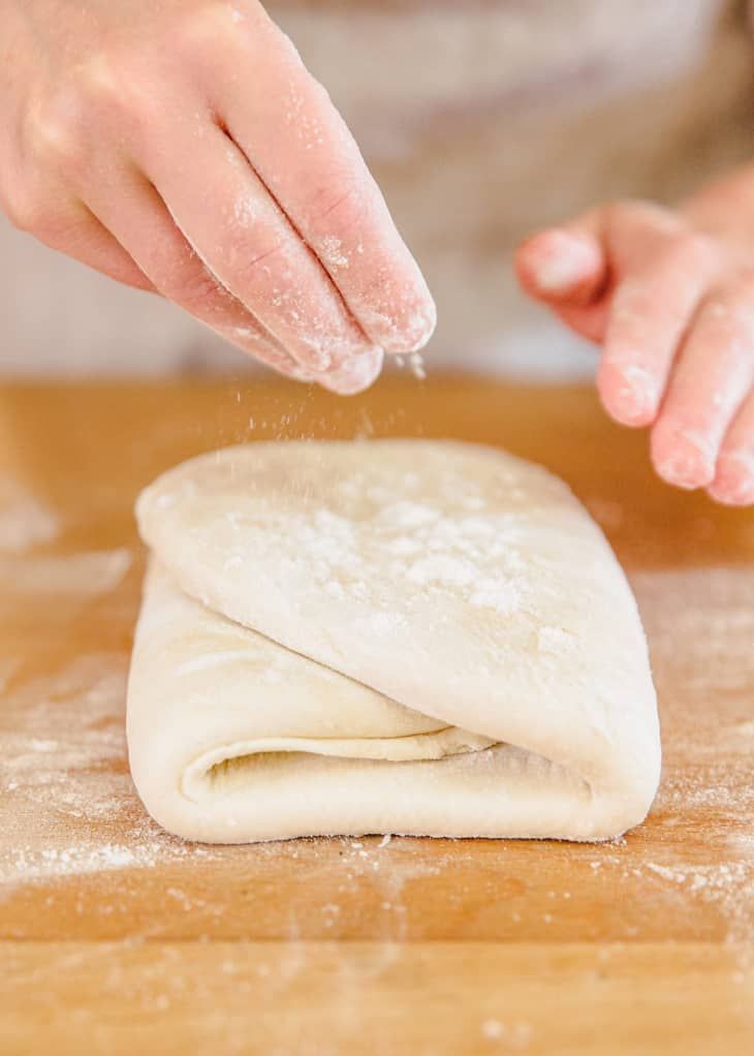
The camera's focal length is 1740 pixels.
Any idea how far the dough @ (385, 652) is from the spot at (389, 690), in mm? -> Roughly 8 millimeters
Any idea how far the spot at (19, 613) is from the spot at (349, 617), in mm? -> Roughly 125 millimeters
Which of the spot at (19, 613) or the dough @ (385, 652) is the shorter distance from the camera? -> The dough @ (385, 652)
Estimate the camera's range to the spot at (349, 617). In mm, please. -> Roughly 387 millimeters
Quick one: depth of the spot at (389, 690), in mm? -> Roughly 378 millimeters
